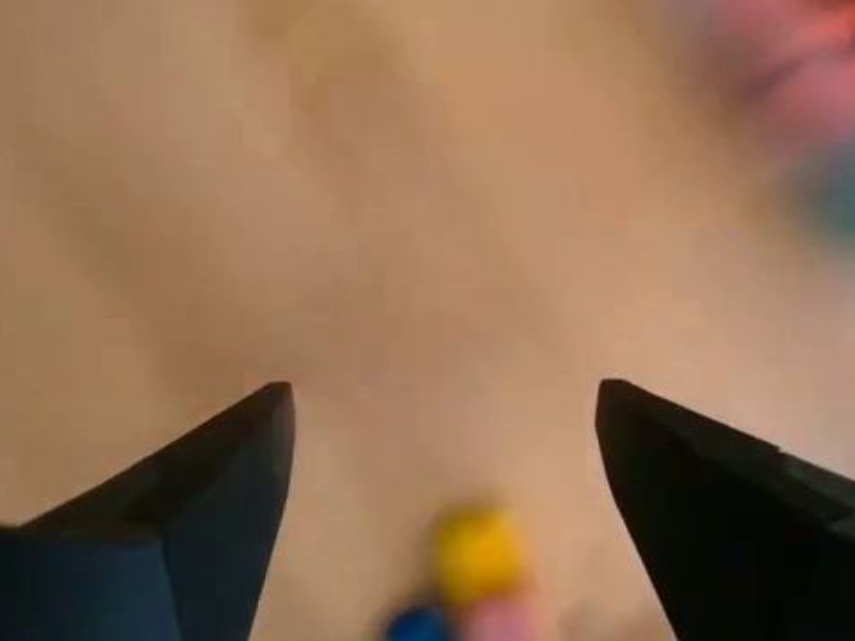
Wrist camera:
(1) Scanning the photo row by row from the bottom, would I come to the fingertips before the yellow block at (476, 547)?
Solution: Nope.
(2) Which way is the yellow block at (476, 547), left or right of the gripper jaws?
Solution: Right.
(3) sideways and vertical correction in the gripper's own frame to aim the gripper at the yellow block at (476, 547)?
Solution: 0.023 m right, then 0.096 m down.
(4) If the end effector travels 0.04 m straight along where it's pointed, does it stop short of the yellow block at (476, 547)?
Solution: Yep.
